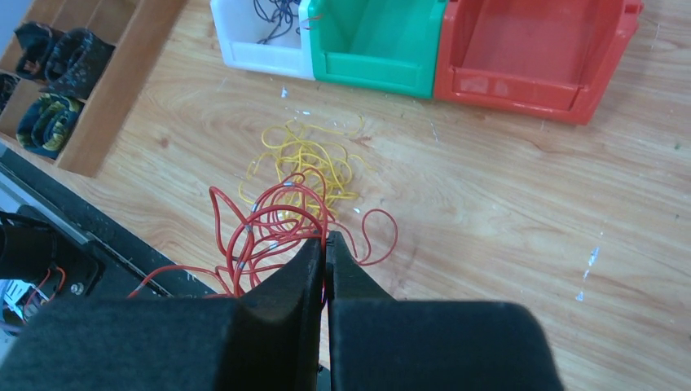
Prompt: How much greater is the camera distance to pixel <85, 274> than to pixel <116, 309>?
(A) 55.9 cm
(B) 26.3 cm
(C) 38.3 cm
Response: (C) 38.3 cm

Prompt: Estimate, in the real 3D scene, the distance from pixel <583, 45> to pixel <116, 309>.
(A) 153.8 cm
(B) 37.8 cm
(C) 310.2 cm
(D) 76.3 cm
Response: (B) 37.8 cm

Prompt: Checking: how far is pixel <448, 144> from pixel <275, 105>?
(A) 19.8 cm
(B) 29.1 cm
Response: (A) 19.8 cm

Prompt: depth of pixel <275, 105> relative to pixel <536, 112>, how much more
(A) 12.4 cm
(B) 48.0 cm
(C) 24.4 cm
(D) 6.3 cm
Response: (A) 12.4 cm

